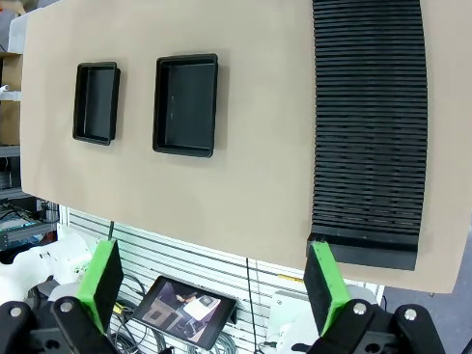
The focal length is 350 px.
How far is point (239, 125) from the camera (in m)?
0.623
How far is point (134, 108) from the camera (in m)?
0.751
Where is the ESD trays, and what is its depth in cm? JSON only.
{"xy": [185, 104], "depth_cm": 68.0}
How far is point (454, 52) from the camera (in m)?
0.418
